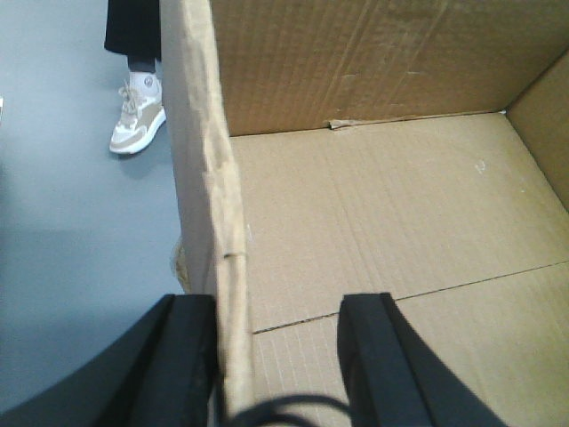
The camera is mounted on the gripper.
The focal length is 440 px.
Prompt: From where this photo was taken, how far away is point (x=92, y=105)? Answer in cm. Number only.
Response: 111.3

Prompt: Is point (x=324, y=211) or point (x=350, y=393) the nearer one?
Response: point (x=350, y=393)

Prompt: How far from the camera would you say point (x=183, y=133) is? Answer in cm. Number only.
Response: 13.2

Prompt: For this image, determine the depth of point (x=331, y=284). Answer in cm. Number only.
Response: 30.3

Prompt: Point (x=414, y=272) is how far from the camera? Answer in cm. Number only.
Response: 31.8

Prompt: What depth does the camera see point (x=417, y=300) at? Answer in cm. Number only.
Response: 30.9

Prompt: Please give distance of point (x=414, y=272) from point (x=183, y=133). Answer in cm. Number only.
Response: 23.8

